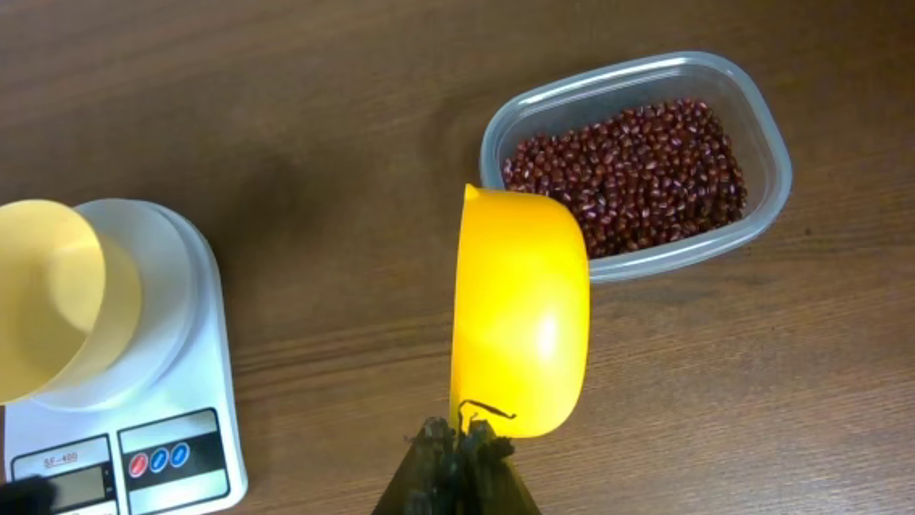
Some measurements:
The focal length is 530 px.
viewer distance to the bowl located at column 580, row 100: 0.31 m
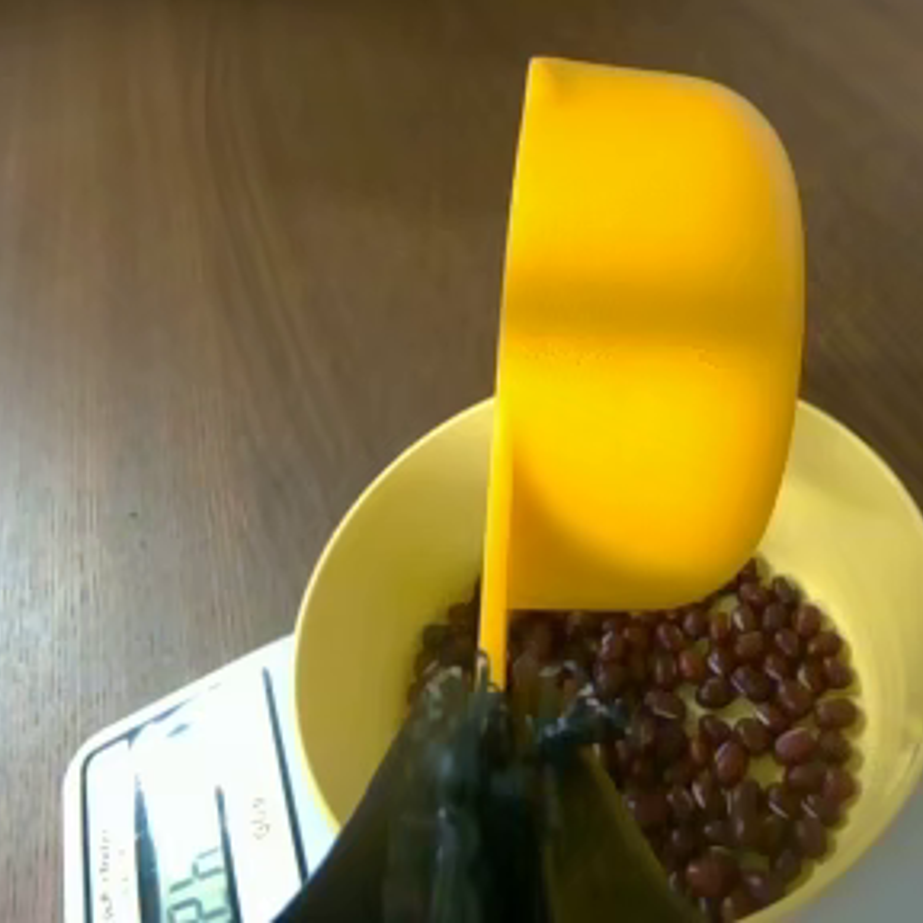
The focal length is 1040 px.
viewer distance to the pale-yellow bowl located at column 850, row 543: 0.21 m
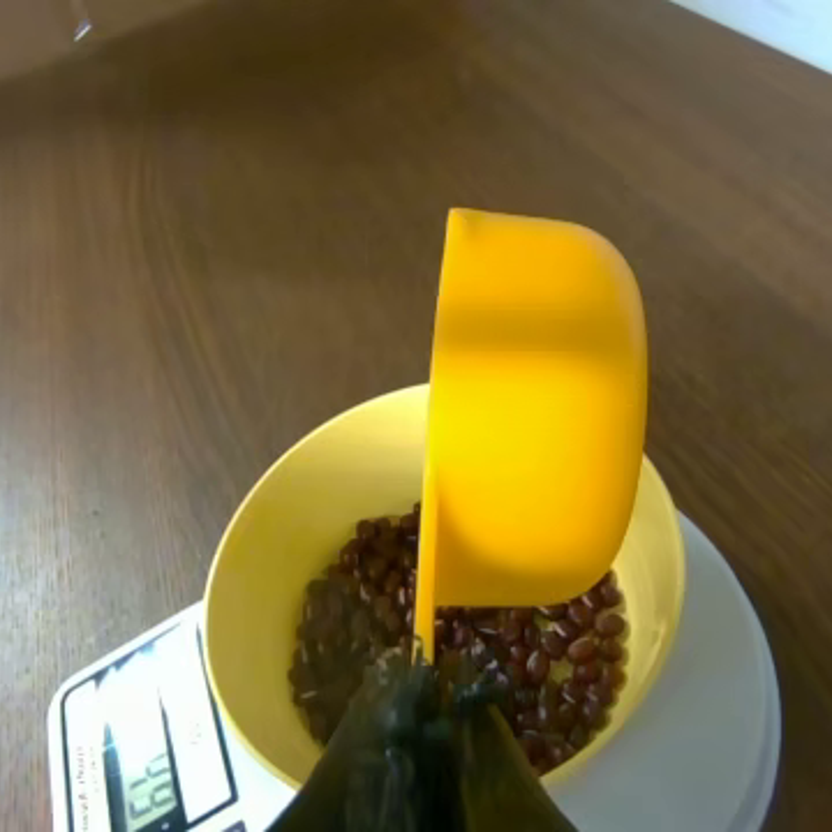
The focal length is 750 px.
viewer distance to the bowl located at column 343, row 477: 0.23 m
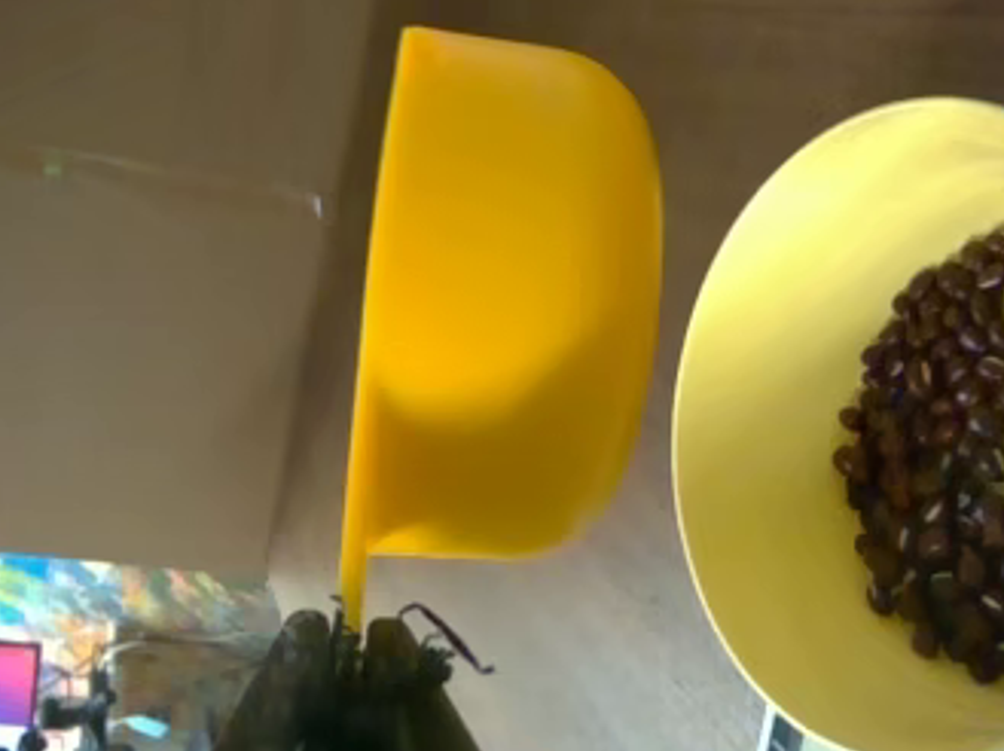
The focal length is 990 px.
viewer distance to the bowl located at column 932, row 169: 0.20 m
